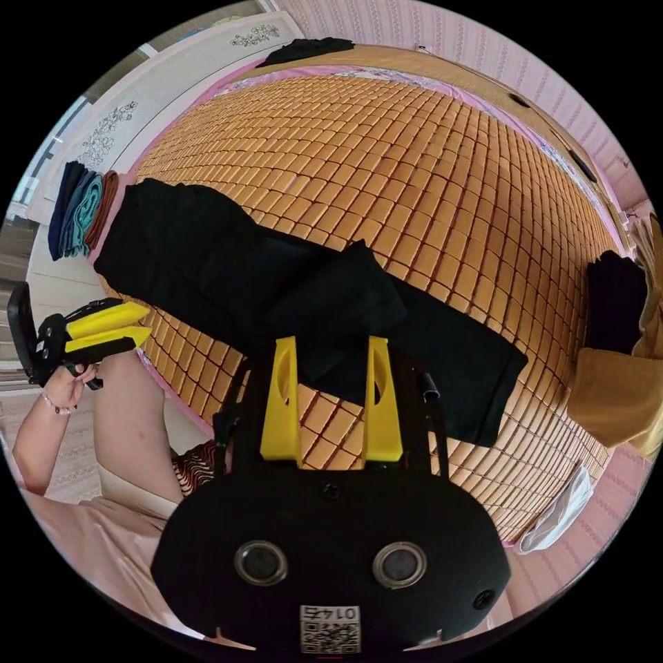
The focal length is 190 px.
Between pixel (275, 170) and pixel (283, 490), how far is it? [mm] approx. 478 millimeters
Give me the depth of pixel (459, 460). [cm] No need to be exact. approx. 21 centimeters
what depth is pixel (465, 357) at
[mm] approx. 213 millimeters
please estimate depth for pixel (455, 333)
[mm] approx. 218 millimeters
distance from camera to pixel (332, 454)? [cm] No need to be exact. approx. 25 centimeters
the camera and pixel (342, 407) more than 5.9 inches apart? yes
